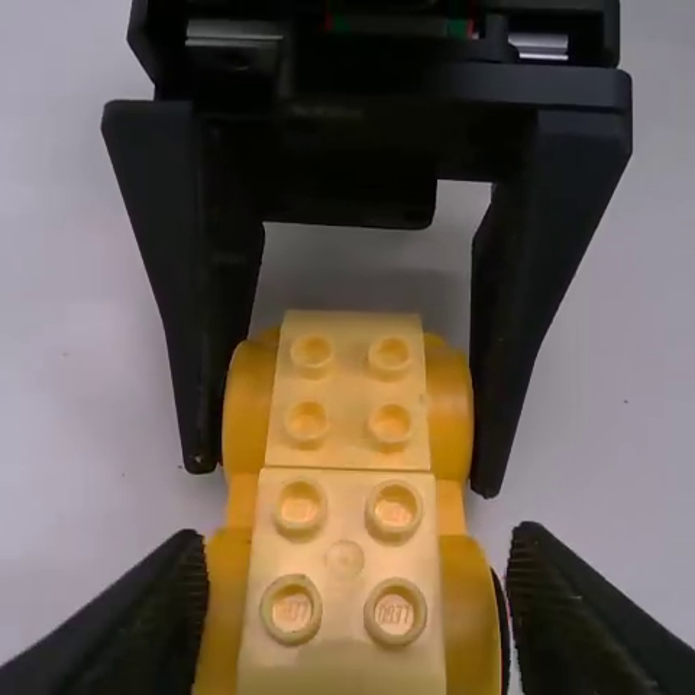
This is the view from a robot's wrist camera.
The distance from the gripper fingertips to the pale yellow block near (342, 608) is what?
Approx. 0.9 cm
